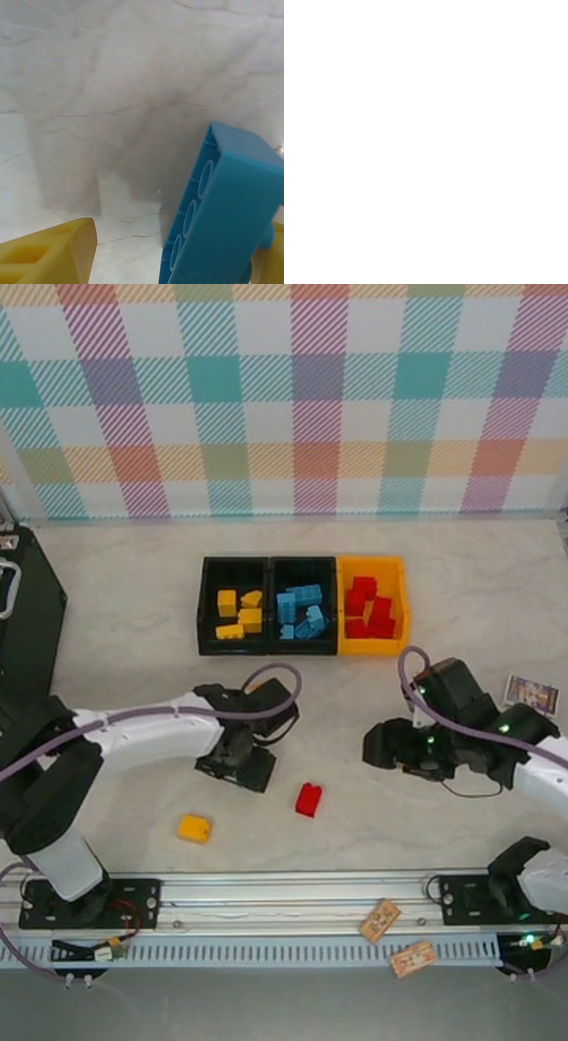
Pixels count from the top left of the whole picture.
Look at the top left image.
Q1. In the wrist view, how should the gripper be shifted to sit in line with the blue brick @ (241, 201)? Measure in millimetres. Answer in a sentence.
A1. For a straight-on approach to the blue brick @ (241, 201), shift the end effector 18 mm right and 33 mm up.

